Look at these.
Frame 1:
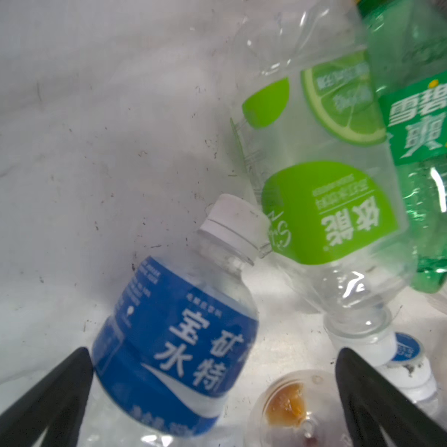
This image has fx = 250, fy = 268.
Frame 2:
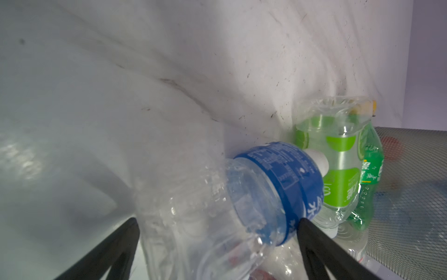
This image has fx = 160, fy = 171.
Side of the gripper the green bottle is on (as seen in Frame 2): right
